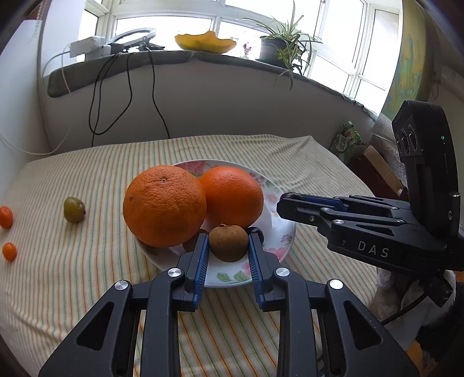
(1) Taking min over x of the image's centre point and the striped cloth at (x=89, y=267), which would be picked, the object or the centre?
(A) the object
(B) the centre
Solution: A
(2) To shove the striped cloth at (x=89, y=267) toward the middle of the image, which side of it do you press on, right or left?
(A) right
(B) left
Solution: B
